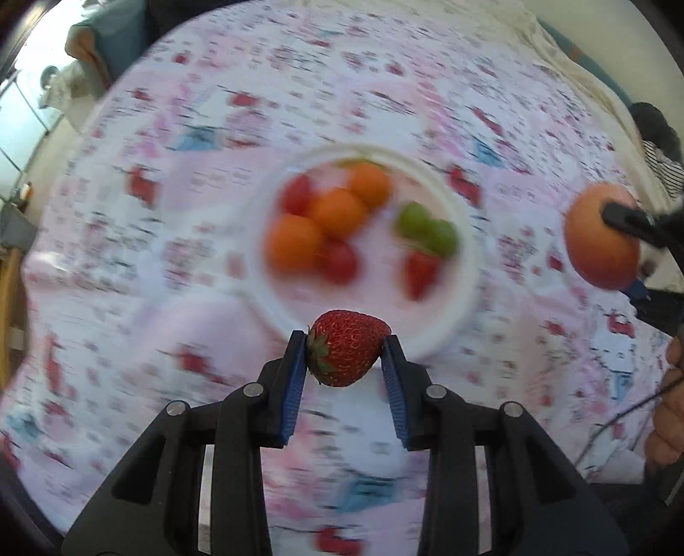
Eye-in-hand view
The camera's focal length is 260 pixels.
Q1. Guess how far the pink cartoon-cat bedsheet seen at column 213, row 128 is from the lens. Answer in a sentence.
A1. The distance from the camera to the pink cartoon-cat bedsheet seen at column 213, row 128 is 211 mm.

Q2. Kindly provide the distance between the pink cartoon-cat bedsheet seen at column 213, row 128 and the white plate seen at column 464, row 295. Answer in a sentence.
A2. In the real scene, the pink cartoon-cat bedsheet seen at column 213, row 128 and the white plate seen at column 464, row 295 are separated by 282 mm, point to point.

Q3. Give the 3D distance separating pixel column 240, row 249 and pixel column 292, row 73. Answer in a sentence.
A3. The 3D distance between pixel column 240, row 249 and pixel column 292, row 73 comes to 260 mm.

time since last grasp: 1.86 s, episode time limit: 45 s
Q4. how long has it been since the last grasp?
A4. it's been 1.86 s since the last grasp.

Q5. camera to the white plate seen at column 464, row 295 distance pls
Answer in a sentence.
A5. The white plate seen at column 464, row 295 is at a depth of 202 mm.

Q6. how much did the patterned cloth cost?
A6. can't tell from the photo

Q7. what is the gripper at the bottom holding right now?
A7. a red strawberry

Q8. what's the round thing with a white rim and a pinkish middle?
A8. it's a plate.

